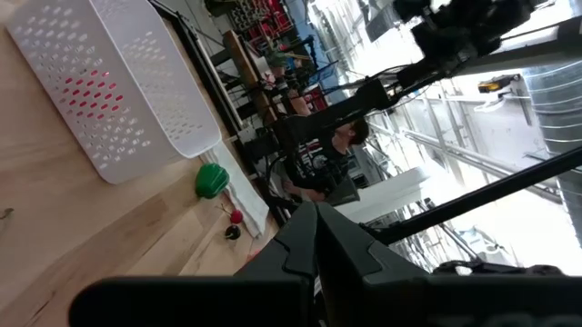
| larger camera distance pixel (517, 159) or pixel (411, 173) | Pixel (411, 173). |
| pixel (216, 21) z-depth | 4.67 m. |
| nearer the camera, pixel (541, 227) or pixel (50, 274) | Pixel (50, 274). |
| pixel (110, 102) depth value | 0.25 m. |
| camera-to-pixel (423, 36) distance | 0.53 m. |
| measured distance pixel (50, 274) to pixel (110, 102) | 0.14 m. |
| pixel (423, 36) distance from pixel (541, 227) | 3.73 m. |
